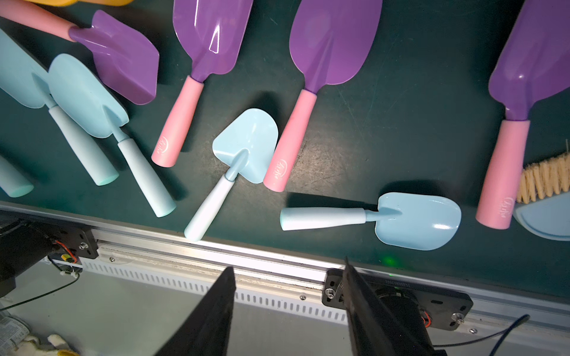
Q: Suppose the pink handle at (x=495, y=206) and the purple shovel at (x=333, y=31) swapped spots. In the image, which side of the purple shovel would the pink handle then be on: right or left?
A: left
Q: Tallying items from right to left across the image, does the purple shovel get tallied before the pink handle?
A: no
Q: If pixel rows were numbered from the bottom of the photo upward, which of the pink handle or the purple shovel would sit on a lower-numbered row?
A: the pink handle
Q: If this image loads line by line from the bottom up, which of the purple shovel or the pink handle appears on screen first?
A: the pink handle
